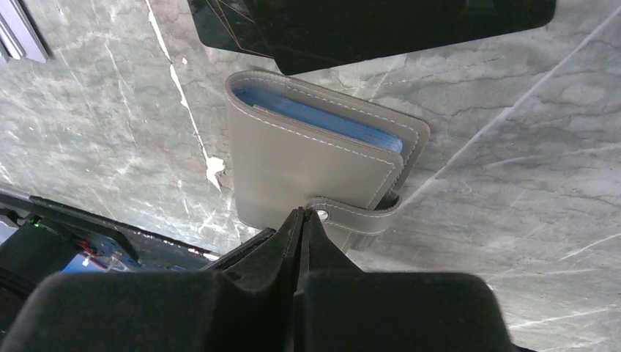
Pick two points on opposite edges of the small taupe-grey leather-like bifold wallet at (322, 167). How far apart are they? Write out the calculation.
Actual span ≈ 8.1 cm
Edge pixels: (230, 138), (398, 192)
Span in the image = √((398 - 230)² + (192 - 138)²) = 176 px
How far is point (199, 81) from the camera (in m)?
0.14
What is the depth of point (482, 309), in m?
0.03
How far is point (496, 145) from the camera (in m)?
0.12
